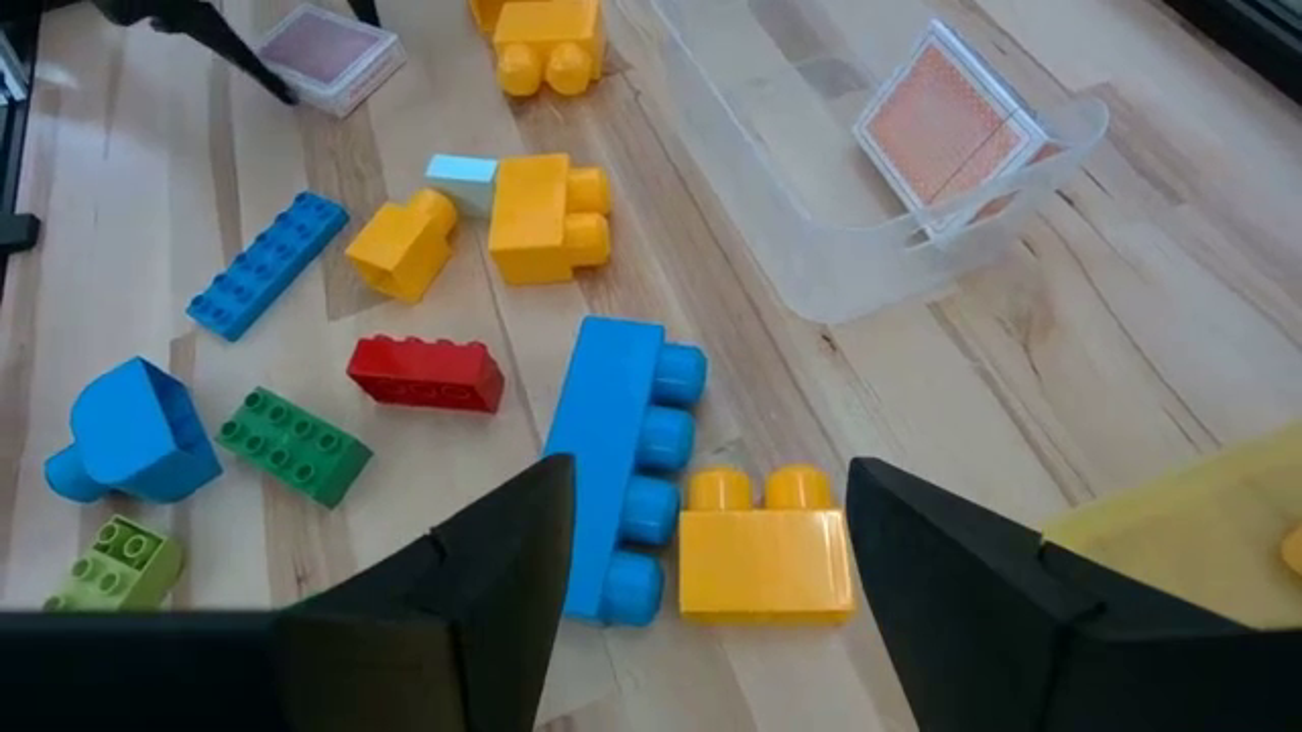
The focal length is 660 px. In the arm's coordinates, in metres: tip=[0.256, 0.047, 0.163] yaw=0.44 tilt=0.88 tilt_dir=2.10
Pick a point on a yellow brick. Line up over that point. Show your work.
Yellow brick: at (399, 251)
Going straight down, the gripper lands at: (727, 633)
Gap right in the picture: about -0.155 m
Gap up in the picture: about 0.181 m
Picture right, in the arm's axes = (cos(yaw), sin(yaw)) = (cos(0.44), sin(0.44)) = (0.905, 0.426)
Picture up, in the arm's axes = (-sin(yaw), cos(yaw)) = (-0.426, 0.905)
Move = gap right * picture right + gap up * picture up = -0.155 * (0.905, 0.426) + 0.181 * (-0.426, 0.905) = (-0.217, 0.098) m
New position = tip + move = (0.256, 0.047) + (-0.217, 0.098) = (0.039, 0.145) m
Length of the move = sqrt((-0.217)^2 + 0.098^2) = 0.238 m
Lined up before the move (within 0.02 m)? 0.238 >= 0.02, so no
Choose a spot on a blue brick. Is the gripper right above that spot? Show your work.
Blue brick: at (247, 287)
Going straight down, the gripper lands at: (727, 633)
Gap right in the picture: about -0.247 m
Gap up in the picture: about 0.176 m
Picture right, in the arm's axes = (cos(yaw), sin(yaw)) = (cos(0.44), sin(0.44)) = (0.905, 0.426)
Picture up, in the arm's axes = (-sin(yaw), cos(yaw)) = (-0.426, 0.905)
Move = gap right * picture right + gap up * picture up = -0.247 * (0.905, 0.426) + 0.176 * (-0.426, 0.905) = (-0.299, 0.054) m
New position = tip + move = (0.256, 0.047) + (-0.299, 0.054) = (-0.043, 0.101) m
Length of the move = sqrt((-0.299)^2 + 0.054^2) = 0.304 m
Lined up (within 0.02 m)? 0.304 >= 0.02, so no
